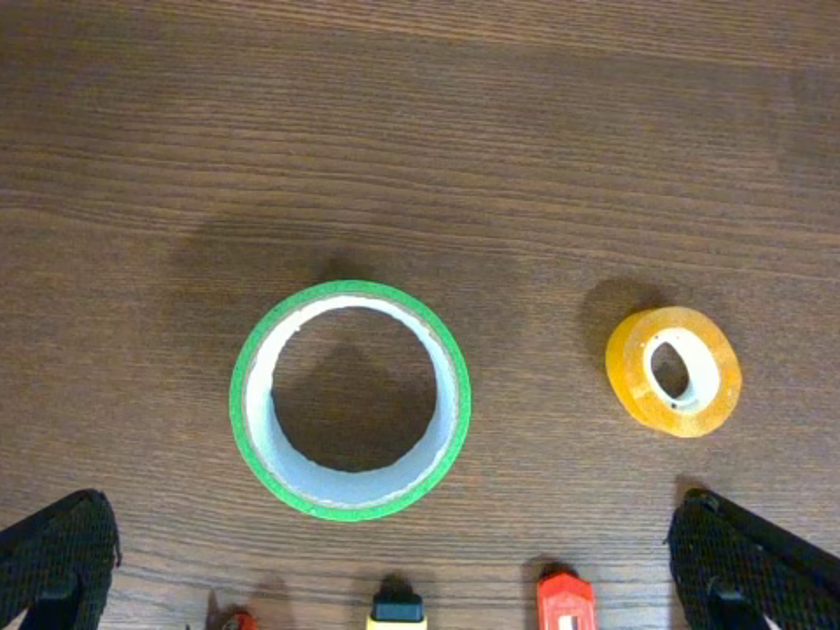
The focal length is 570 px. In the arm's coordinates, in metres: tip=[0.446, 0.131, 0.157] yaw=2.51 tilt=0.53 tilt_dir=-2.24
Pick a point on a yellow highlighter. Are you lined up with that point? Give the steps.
Yellow highlighter: at (396, 604)
Going straight down, the gripper lands at: (389, 418)
Offset right in the image ≈ 0.003 m
Offset up in the image ≈ -0.079 m
Image right, in the arm's axes = (cos(yaw), sin(yaw)) = (cos(2.51), sin(2.51)) = (-0.807, 0.590)
Image up, in the arm's axes = (-sin(yaw), cos(yaw)) = (-0.590, -0.807)
Move = offset right · image right + offset up · image up = 0.003 · (-0.807, 0.590) + (-0.079) · (-0.590, -0.807) = (0.044, 0.066) m
Target = tip + move = (0.446, 0.131) + (0.044, 0.066) = (0.490, 0.197) m
Distance to move = √(0.044² + 0.066²) = 0.079 m
Lined up (within 0.02 m)? 0.079 ≥ 0.02, so no
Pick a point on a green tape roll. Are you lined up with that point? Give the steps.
Green tape roll: at (338, 496)
Going straight down, the gripper lands at: (389, 418)
Offset right in the image ≈ -0.020 m
Offset up in the image ≈ -0.026 m
Image right, in the arm's axes = (cos(yaw), sin(yaw)) = (cos(2.51), sin(2.51)) = (-0.807, 0.590)
Image up, in the arm's axes = (-sin(yaw), cos(yaw)) = (-0.590, -0.807)
Move = offset right · image right + offset up · image up = -0.020 · (-0.807, 0.590) + (-0.026) · (-0.590, -0.807) = (0.031, 0.009) m
Target = tip + move = (0.446, 0.131) + (0.031, 0.009) = (0.477, 0.140) m
Distance to move = √(0.031² + 0.009²) = 0.032 m
Lined up (within 0.02 m)? 0.032 ≥ 0.02, so no
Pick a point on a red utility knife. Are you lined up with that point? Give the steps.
Red utility knife: at (564, 592)
Going straight down, the gripper lands at: (389, 418)
Offset right in the image ≈ 0.077 m
Offset up in the image ≈ -0.075 m
Image right, in the arm's axes = (cos(yaw), sin(yaw)) = (cos(2.51), sin(2.51)) = (-0.807, 0.590)
Image up, in the arm's axes = (-sin(yaw), cos(yaw)) = (-0.590, -0.807)
Move = offset right · image right + offset up · image up = 0.077 · (-0.807, 0.590) + (-0.075) · (-0.590, -0.807) = (-0.018, 0.106) m
Target = tip + move = (0.446, 0.131) + (-0.018, 0.106) = (0.428, 0.237) m
Distance to move = √((-0.018)² + 0.106²) = 0.108 m
Lined up (within 0.02 m)? 0.108 ≥ 0.02, so no
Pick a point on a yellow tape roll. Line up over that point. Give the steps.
Yellow tape roll: at (692, 413)
Going straight down, the gripper lands at: (389, 418)
Offset right in the image ≈ 0.134 m
Offset up in the image ≈ 0.004 m
Image right, in the arm's axes = (cos(yaw), sin(yaw)) = (cos(2.51), sin(2.51)) = (-0.807, 0.590)
Image up, in the arm's axes = (-sin(yaw), cos(yaw)) = (-0.590, -0.807)
Move = offset right · image right + offset up · image up = 0.134 · (-0.807, 0.590) + 0.004 · (-0.590, -0.807) = (-0.110, 0.076) m
Target = tip + move = (0.446, 0.131) + (-0.110, 0.076) = (0.336, 0.207) m
Distance to move = √((-0.110)² + 0.076²) = 0.134 m
Lined up to begin with (within 0.02 m)? 0.134 ≥ 0.02, so no
